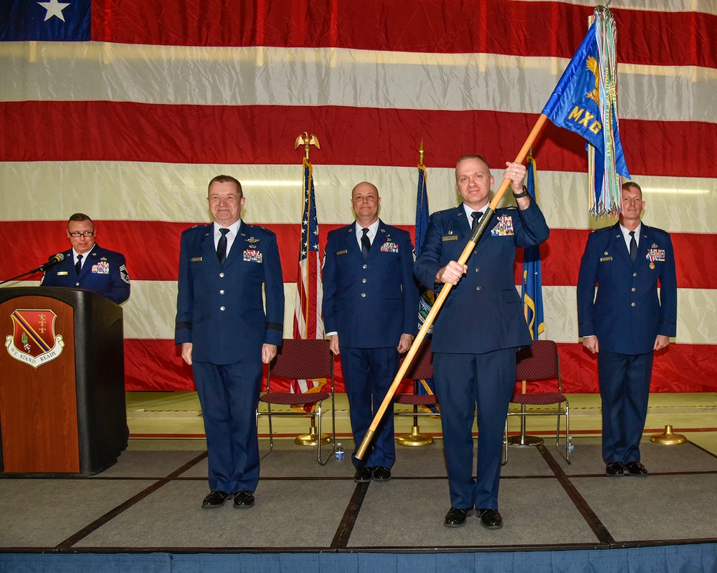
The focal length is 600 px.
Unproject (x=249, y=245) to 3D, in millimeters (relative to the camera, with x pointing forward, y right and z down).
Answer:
(3109, -558, -212)

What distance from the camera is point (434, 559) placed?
7.77ft

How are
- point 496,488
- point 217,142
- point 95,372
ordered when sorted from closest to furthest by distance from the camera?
point 496,488 → point 95,372 → point 217,142

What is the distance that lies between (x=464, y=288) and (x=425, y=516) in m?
1.08

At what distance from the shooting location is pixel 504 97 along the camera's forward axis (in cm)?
553

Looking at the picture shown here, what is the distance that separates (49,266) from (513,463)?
3.05 metres

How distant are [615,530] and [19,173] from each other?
5.41 meters

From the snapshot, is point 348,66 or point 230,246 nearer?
point 230,246

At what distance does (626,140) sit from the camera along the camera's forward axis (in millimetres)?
5527

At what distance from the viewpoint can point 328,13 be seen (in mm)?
5492

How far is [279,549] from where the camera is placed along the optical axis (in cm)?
241

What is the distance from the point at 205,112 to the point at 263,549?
4.13m

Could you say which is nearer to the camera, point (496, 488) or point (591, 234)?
point (496, 488)

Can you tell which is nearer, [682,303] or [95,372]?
[95,372]

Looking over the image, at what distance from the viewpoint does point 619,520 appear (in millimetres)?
2713

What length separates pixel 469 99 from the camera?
5520 millimetres

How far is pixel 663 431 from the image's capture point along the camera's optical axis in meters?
4.55

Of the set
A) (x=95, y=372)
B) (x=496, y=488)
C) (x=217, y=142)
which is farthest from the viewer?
(x=217, y=142)

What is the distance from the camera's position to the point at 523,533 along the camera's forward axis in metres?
2.55

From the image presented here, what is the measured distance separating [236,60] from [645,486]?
4.66 meters

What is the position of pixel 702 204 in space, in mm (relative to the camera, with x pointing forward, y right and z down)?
(5531, 3143, -751)

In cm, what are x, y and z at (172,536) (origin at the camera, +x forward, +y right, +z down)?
(258, -79, 107)

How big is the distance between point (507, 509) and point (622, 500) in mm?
618
